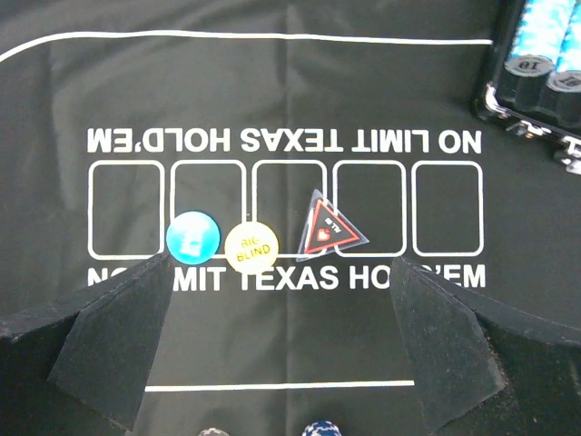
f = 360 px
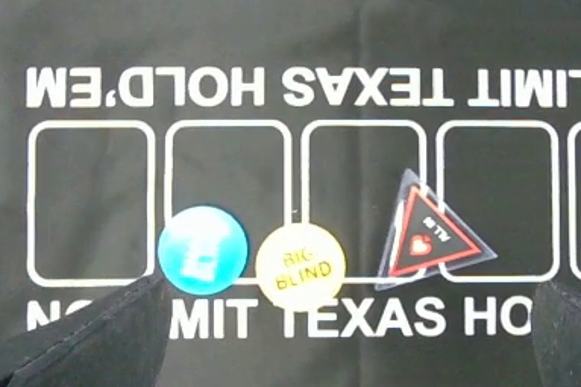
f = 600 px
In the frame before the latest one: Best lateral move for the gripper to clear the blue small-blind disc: right.
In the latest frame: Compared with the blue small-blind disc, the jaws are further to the right in the image.
